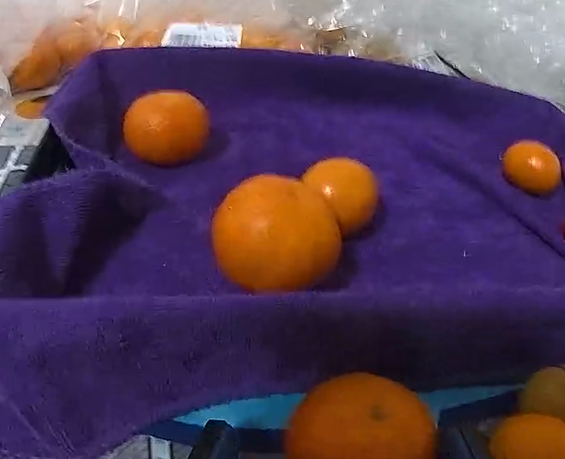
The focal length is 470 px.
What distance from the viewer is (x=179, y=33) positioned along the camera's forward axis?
1.052 feet

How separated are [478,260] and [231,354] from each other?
0.129 m

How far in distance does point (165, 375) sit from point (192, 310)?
20mm

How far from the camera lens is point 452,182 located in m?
0.248

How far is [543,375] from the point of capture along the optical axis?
0.427 feet

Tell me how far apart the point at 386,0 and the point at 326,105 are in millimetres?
152

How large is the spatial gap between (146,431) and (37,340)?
4.1 centimetres

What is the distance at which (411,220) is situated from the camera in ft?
0.694

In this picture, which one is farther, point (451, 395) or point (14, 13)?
point (14, 13)

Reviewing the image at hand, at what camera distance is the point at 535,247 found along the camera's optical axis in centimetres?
21.2

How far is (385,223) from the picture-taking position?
206 mm

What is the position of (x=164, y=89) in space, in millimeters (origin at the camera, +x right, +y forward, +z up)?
(-70, 262, 84)

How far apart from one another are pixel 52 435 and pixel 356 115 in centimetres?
24.6

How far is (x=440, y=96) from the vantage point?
300 millimetres

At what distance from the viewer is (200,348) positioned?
11.7cm

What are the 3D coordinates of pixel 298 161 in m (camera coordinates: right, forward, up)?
(0.008, 0.239, 0.035)

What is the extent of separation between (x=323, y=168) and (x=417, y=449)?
0.381 feet

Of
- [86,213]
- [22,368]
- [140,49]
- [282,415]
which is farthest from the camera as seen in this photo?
[140,49]

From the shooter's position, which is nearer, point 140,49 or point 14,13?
point 140,49

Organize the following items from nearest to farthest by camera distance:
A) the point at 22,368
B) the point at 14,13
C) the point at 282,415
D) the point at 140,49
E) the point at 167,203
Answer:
the point at 22,368, the point at 282,415, the point at 167,203, the point at 140,49, the point at 14,13

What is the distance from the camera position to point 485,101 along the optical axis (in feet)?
1.002

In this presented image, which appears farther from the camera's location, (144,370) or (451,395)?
(451,395)

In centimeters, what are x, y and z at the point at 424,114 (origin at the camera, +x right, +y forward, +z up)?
(9.3, 30.0, 8.0)
